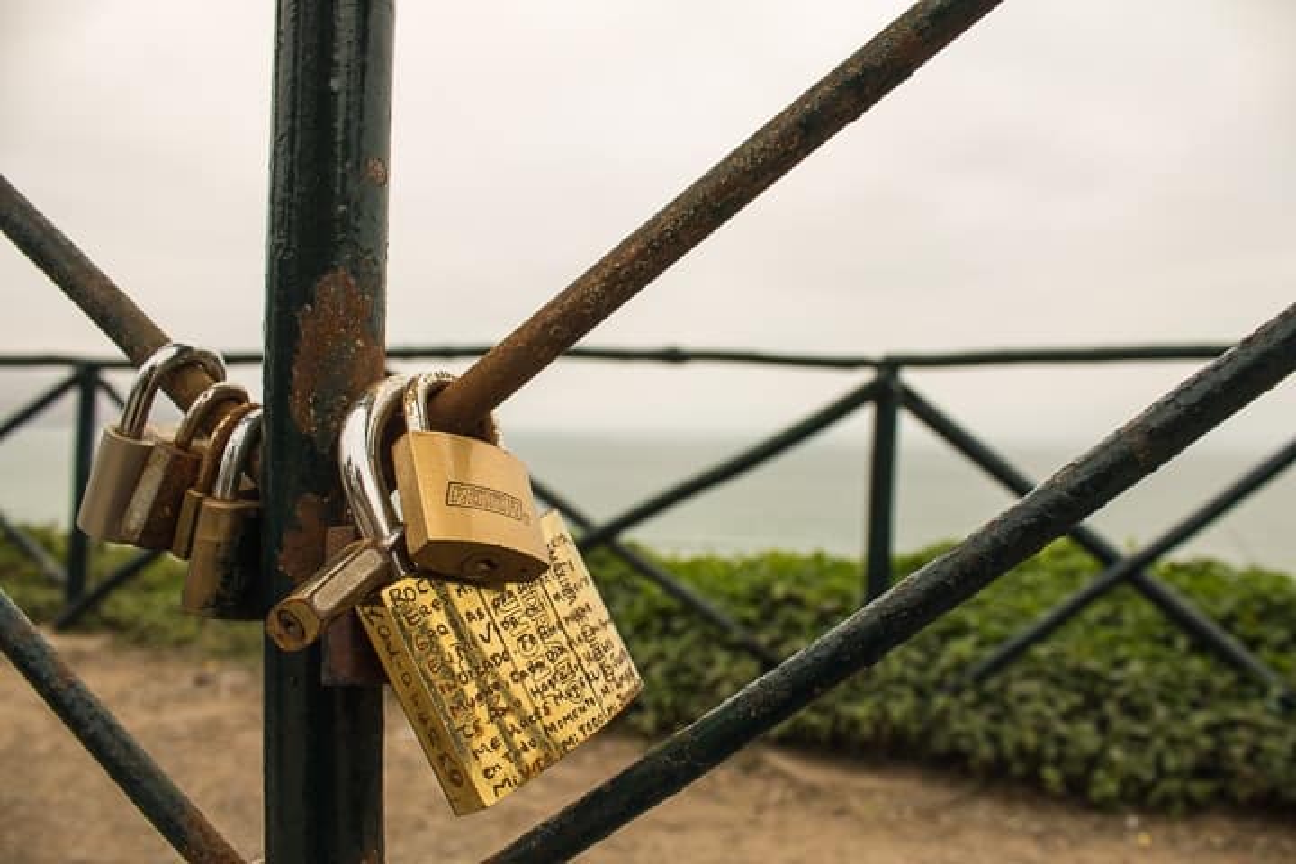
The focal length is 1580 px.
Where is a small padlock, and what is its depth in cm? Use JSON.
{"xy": [368, 519], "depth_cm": 38.5}
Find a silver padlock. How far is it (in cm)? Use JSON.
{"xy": [132, 441], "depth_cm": 43.2}
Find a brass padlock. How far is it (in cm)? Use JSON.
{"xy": [483, 643], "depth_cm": 39.9}
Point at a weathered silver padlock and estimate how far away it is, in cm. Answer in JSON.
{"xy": [227, 535], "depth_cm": 42.0}
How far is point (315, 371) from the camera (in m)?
0.413
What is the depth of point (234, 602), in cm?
42.1
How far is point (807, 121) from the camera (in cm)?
38.3
